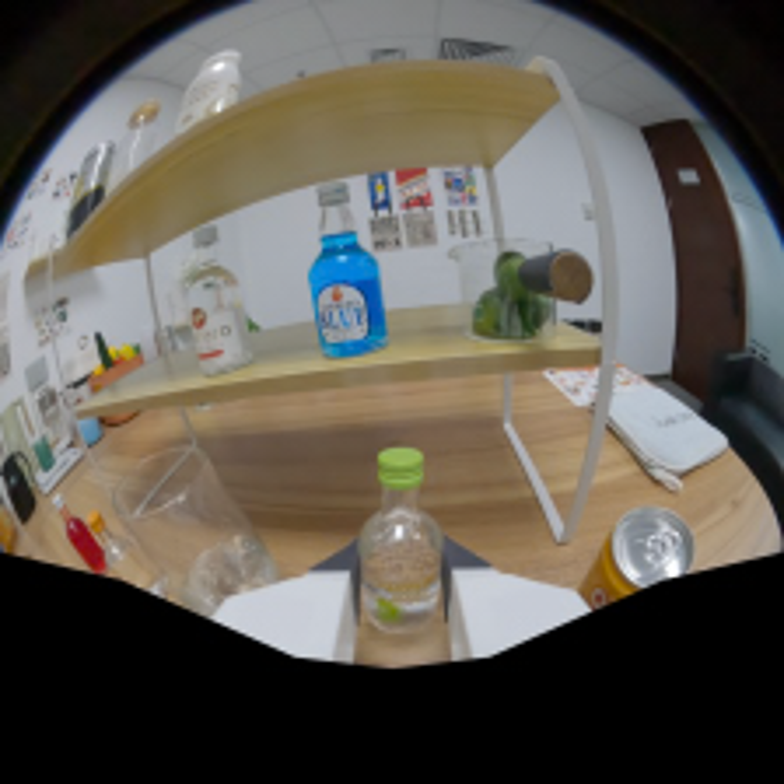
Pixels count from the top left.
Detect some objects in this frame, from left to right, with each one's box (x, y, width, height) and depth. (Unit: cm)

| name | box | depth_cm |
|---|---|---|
| clear glass pitcher | [112, 448, 164, 168] | 9.4 |
| clear liquor bottle | [182, 224, 70, 150] | 15.5 |
| blue liquor bottle | [308, 182, 80, 175] | 14.8 |
| glass jar | [357, 448, 87, 186] | 10.4 |
| clear glass pitcher | [448, 238, 108, 102] | 14.6 |

